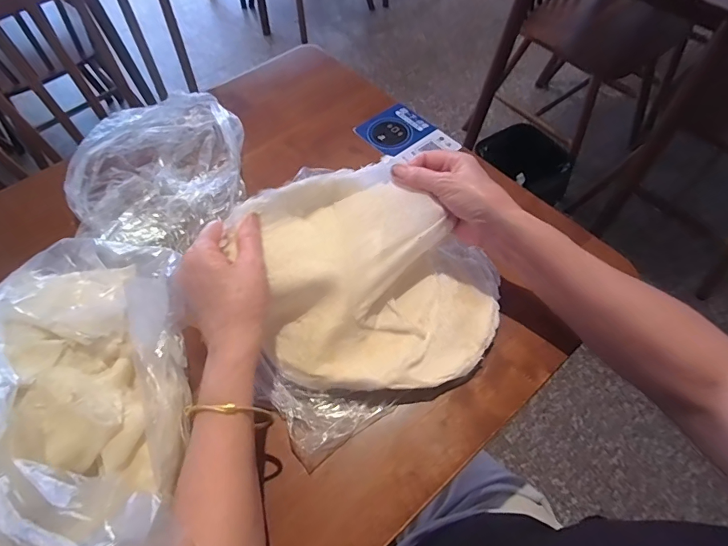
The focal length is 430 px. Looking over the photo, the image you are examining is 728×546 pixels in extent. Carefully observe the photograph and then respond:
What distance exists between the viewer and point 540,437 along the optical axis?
107.8 cm

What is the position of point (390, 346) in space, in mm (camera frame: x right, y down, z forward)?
(24, 69, 397)

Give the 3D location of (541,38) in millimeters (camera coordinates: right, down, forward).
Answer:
(532, -707, 1297)

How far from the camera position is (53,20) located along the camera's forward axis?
0.619 meters

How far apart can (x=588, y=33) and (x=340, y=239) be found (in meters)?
1.648

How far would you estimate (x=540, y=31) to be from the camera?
1303 mm

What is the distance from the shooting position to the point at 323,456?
1.196 ft

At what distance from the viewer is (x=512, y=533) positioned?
1.384 feet

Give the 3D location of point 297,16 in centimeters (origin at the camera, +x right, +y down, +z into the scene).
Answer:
(-32.1, -123.6, 204.4)

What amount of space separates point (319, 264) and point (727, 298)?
1.359m

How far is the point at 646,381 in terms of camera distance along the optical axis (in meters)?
0.369

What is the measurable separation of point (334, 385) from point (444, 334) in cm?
11.7

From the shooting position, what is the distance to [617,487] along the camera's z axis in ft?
3.337

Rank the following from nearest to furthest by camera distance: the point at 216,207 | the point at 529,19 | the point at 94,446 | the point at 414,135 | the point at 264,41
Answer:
the point at 94,446 < the point at 216,207 < the point at 414,135 < the point at 529,19 < the point at 264,41

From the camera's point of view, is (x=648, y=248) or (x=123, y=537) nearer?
(x=123, y=537)

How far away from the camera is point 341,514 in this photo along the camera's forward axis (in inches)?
13.53

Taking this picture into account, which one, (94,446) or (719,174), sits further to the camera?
(719,174)

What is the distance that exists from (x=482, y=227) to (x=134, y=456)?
1.120ft

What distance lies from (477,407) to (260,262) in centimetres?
23.3

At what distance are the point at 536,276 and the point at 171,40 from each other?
760 mm

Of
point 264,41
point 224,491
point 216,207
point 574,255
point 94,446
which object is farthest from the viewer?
point 264,41

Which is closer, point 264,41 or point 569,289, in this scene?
point 569,289

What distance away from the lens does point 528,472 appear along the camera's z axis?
103.5cm
